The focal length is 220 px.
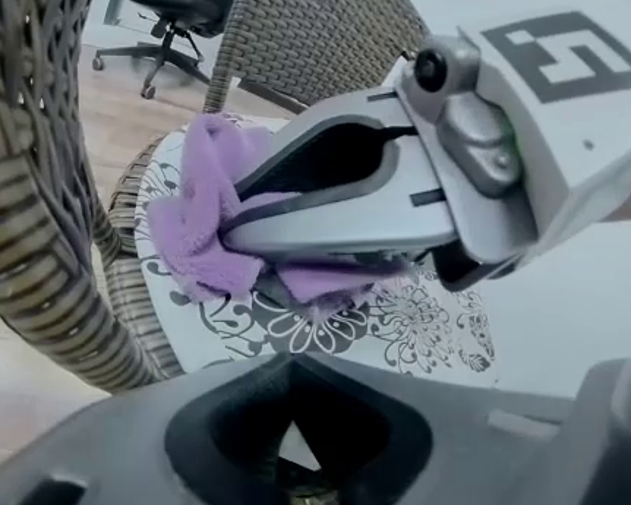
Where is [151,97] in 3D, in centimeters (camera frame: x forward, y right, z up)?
(65.4, -66.7, 65.0)

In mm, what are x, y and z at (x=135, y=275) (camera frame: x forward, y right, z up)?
(82, -82, -11)

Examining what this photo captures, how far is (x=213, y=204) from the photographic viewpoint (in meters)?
0.102

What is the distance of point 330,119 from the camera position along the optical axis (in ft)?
0.385

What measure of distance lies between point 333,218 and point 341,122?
6.0 centimetres

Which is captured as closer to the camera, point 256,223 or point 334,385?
point 334,385

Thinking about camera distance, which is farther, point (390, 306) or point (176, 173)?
point (390, 306)

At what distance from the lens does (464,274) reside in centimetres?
11.5

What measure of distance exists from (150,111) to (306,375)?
1.018 meters

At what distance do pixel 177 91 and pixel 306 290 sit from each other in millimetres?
1228

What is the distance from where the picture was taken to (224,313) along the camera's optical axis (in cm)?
9.4

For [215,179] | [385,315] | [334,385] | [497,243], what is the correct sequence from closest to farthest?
[334,385]
[497,243]
[215,179]
[385,315]

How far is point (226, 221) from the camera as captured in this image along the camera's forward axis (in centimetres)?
11.1

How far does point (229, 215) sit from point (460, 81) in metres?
0.134

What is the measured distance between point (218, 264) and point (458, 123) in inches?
5.30

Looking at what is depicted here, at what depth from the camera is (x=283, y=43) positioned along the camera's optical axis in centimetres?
20.2

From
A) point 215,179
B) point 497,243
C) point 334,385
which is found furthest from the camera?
point 215,179

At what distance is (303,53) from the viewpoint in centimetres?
22.8

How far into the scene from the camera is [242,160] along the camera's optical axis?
122 mm

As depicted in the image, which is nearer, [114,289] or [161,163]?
[114,289]

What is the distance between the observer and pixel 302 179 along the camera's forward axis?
5.19 inches

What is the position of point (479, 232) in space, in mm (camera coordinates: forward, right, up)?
(87, 72, 8)

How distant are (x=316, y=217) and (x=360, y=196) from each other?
2.3cm
